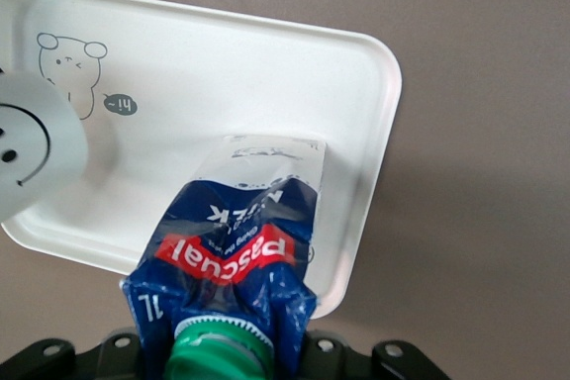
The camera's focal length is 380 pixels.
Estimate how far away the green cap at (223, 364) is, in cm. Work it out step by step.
Physical span ≈ 3.1 cm
Edge pixels: (165, 364), (272, 364)
Apparent span = 272 - 165 = 107 px
Distance from the camera = focal length * physical span / apparent span = 380 * 3.1 / 107 = 11.0 cm
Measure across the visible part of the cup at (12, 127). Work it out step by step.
Physical span ≈ 9.1 cm
Edge pixels: (12, 74), (12, 216)
Apparent span = 216 - 74 = 142 px
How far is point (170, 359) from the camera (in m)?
0.110
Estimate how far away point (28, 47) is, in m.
0.298
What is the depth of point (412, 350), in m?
0.109
